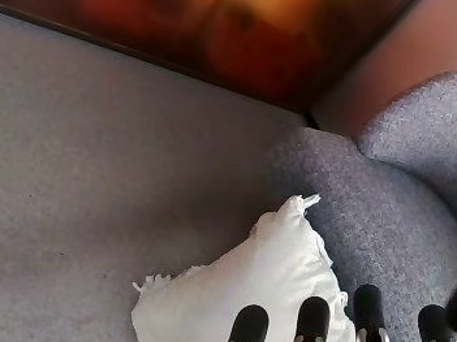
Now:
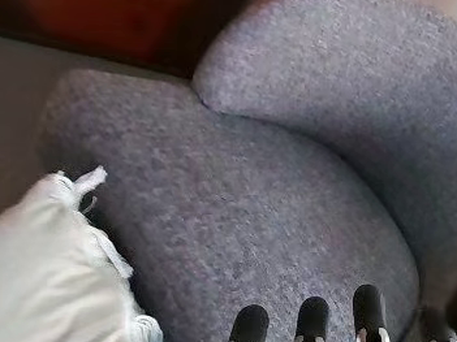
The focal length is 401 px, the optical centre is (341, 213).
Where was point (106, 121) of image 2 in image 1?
[320, 164]
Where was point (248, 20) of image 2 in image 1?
[404, 98]
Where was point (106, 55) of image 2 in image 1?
[252, 93]
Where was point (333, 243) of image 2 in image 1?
[445, 264]
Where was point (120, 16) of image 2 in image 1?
[270, 65]
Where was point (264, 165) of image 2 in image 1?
[400, 200]
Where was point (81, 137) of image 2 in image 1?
[303, 173]
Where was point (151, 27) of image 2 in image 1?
[288, 74]
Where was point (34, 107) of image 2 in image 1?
[211, 133]
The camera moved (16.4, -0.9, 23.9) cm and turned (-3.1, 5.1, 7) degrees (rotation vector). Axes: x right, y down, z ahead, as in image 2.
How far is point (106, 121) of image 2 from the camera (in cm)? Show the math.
Same point in image 1: (320, 164)
Lens distortion: small
Corrected for the turn = (320, 164) rotated by (3.1, -5.1, -7) degrees = (276, 146)
Disparity in x = 276 - 106 = 170 px
Pixels from centre = 276 - 341 = -65 px
Depth = (focal length * move right - pixels from centre * move ahead) / disparity = (401 * 16.4 - (-65) * 23.9) / 170 = (6576.4 - (-1553.5)) / 170 = 8129.9 / 170 = 47.8 cm
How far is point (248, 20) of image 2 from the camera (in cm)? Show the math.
Same point in image 1: (404, 98)
Lens distortion: small
Corrected for the turn = (404, 98) rotated by (3.1, -5.1, -7) degrees = (353, 70)
Disparity in x = 353 - 248 = 105 px
Pixels from centre = 353 - 341 = 12 px
Depth = (focal length * move right - pixels from centre * move ahead) / disparity = (401 * 16.4 - 12 * 23.9) / 105 = (6576.4 - 286.8) / 105 = 6289.6 / 105 = 59.9 cm
